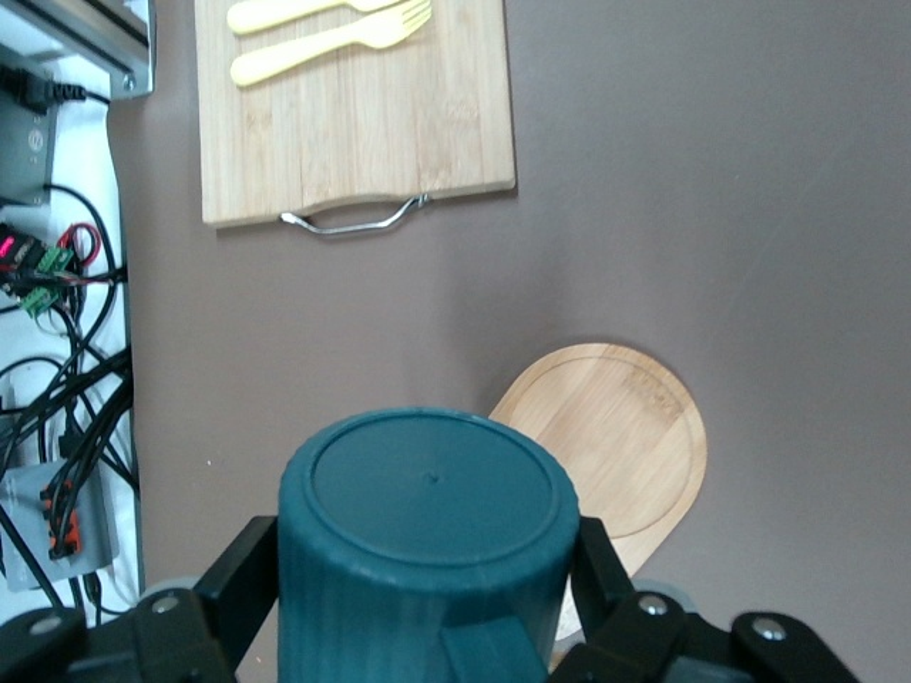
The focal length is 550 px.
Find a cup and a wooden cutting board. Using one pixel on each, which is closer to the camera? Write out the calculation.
Cup: pixel (429, 520), depth ≈ 12.3 cm
Wooden cutting board: pixel (608, 411), depth ≈ 36.4 cm
Depths: 12.3 < 36.4
Answer: cup
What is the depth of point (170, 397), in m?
0.44
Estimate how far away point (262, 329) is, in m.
0.43
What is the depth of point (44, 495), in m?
0.42
